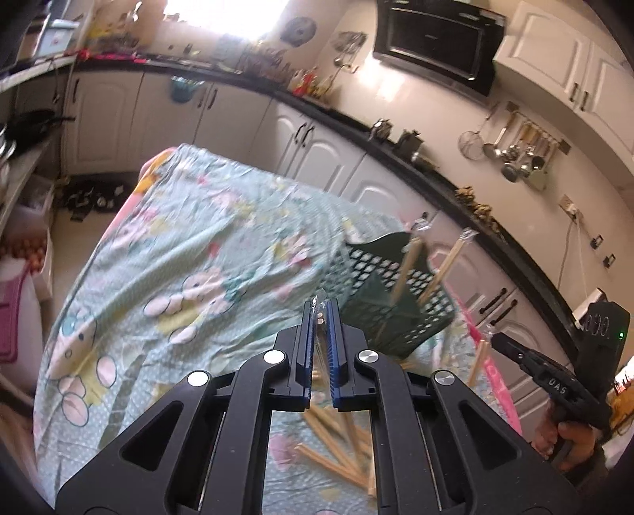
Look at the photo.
The Euclidean distance from the spot at pixel (378, 155) to the cartoon-print tablecloth at pixel (190, 254) measures 0.82m.
When the cartoon-print tablecloth at pixel (190, 254) and the spot at pixel (302, 226) are compared by distance to the camera, the closer is the cartoon-print tablecloth at pixel (190, 254).
Relative to the camera, the spot at pixel (378, 155) sits at a depth of 0.89m.
A string stretched from the spot at pixel (172, 349) to the spot at pixel (312, 205) would measure 0.46m.
From the camera's viewpoint, the farther of the spot at pixel (172, 349) and the spot at pixel (248, 192) is the spot at pixel (248, 192).
The spot at pixel (489, 260) is at a depth of 0.66m.
